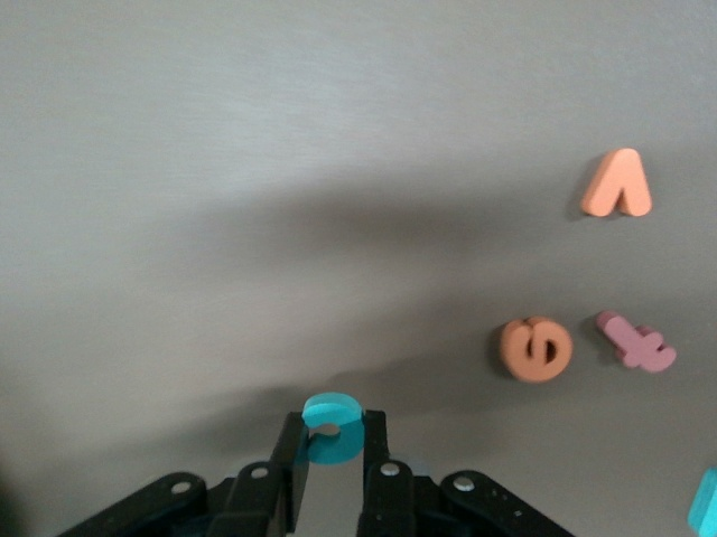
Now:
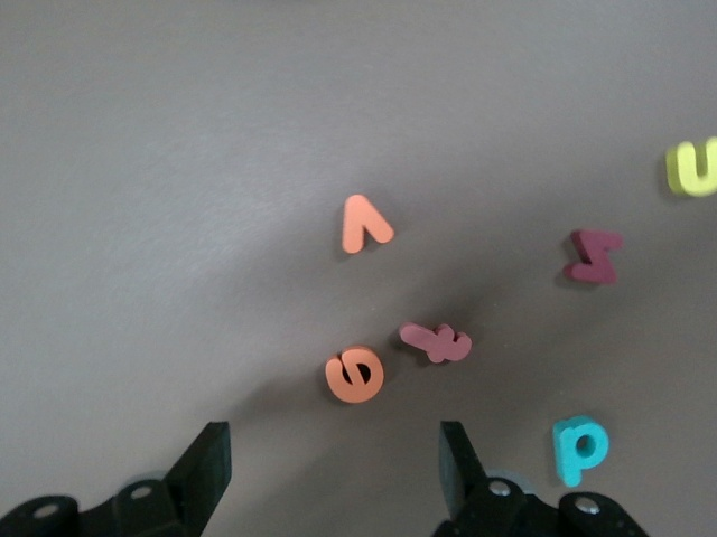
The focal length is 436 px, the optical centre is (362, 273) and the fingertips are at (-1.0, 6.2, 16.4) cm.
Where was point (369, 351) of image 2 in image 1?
[563, 330]
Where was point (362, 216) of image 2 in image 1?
[626, 176]
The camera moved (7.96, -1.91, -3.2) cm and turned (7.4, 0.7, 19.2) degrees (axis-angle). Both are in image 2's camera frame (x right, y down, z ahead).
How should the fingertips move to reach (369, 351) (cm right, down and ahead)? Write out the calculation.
Match in image 1: (563, 330)
Lens distortion: small
Corrected for the turn = (563, 330) rotated by (-7.4, -0.7, -19.2) degrees = (577, 317)
Parallax in x = 577 - 369 = 208 px
Pixels from centre = 577 - 362 = 215 px
Depth = (focal length * move right - pixels from centre * move ahead) / parallax = (436 * 7.96 - 215 * (-3.2)) / 208 = (3470.56 - (-688)) / 208 = 4158.56 / 208 = 20.0 cm
Right of the camera = (x - centre x) * depth / focal length = (369 - 362) * 20.0 / 436 = 0.3 cm
Down from the camera = (y - centre y) * depth / focal length = (351 - 273) * 20.0 / 436 = 3.6 cm
Offset = (right, down, depth) - fingertips = (0.3, 3.6, 20.0) - (-1.0, 6.2, 16.4) = (1.3, -2.6, 3.6) cm
Between the fingers? no
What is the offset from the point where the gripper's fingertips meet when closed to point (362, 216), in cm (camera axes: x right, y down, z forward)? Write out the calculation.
Match in image 1: (626, 176)
Lens distortion: small
Corrected for the turn = (626, 176) rotated by (-7.4, -0.7, -19.2) degrees = (575, 156)
Parallax in x = 575 - 362 = 213 px
Pixels from centre = 575 - 362 = 213 px
Depth = (focal length * move right - pixels from centre * move ahead) / parallax = (436 * 7.96 - 213 * (-3.2)) / 213 = (3470.56 - (-681.6)) / 213 = 4152.16 / 213 = 19.5 cm
Right of the camera = (x - centre x) * depth / focal length = (362 - 362) * 19.5 / 436 = 0.0 cm
Down from the camera = (y - centre y) * depth / focal length = (216 - 273) * 19.5 / 436 = -2.5 cm
Offset = (right, down, depth) - fingertips = (0.0, -2.5, 19.5) - (-1.0, 6.2, 16.4) = (1.0, -8.7, 3.1) cm
Between the fingers? no
